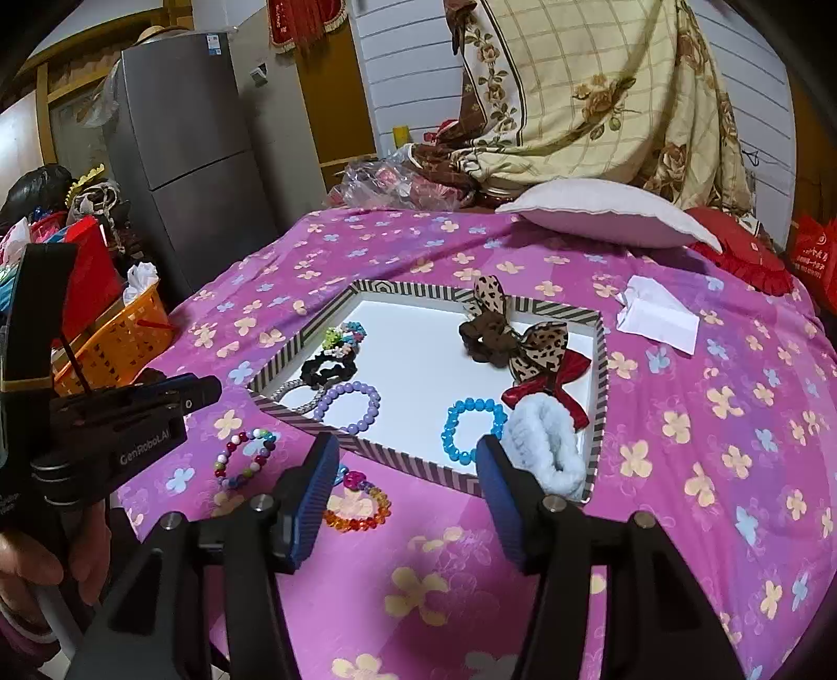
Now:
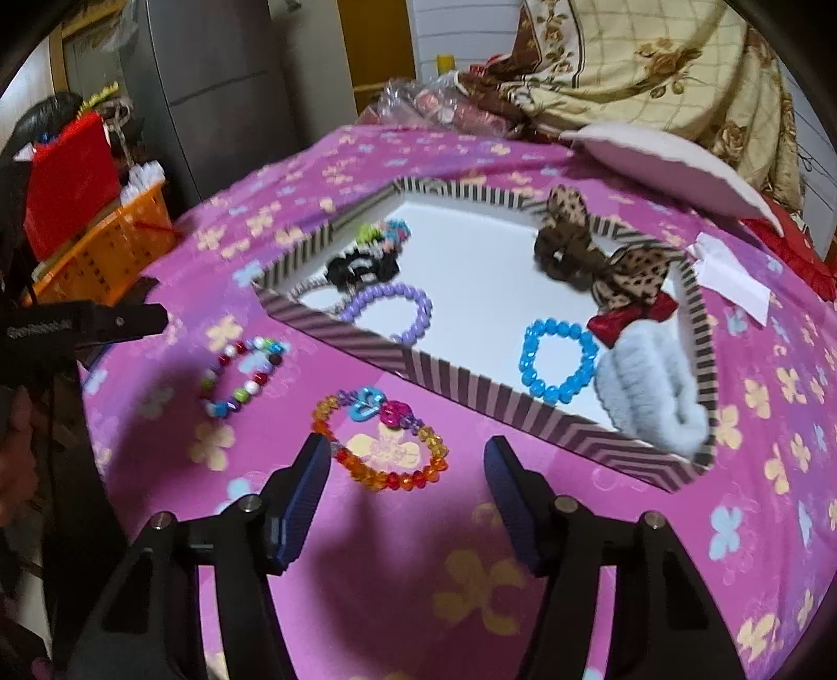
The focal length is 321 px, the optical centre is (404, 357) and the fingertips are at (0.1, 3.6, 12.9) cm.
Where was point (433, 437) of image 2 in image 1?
[380, 494]
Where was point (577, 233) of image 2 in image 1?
[491, 322]
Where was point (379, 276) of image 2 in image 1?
[341, 375]
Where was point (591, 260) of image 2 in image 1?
[502, 344]
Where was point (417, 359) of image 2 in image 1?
[362, 444]
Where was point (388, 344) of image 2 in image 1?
[344, 435]
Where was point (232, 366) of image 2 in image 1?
[237, 451]
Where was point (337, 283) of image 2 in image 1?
[310, 384]
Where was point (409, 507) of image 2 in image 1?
[366, 541]
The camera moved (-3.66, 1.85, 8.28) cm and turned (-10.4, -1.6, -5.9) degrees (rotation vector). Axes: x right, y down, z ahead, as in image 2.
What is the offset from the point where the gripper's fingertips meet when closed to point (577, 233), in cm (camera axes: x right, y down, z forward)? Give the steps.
Match in image 1: (491, 322)
Lens distortion: too large to triangulate
Depth by eye ~ 21.4 cm
Right of the camera ~ 13.8 cm
Down from the camera ~ -9.9 cm
Offset = (right, down, depth) - fingertips = (13.8, -9.9, 21.4) - (0.1, 3.6, 12.9) = (13.7, -13.5, 8.5) cm
Is that point where the fingertips would close? no
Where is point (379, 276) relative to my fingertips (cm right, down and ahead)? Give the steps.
Match in image 1: (341, 375)
Lens distortion: too large to triangulate
Depth by eye ~ 25.9 cm
Right of the camera ~ -2.1 cm
Down from the camera ~ -6.7 cm
Offset = (right, down, depth) - fingertips = (-2.1, -6.7, 25.9) - (0.1, 3.6, 12.9) = (-2.2, -10.3, 13.0) cm
Is that point where the fingertips would close? no
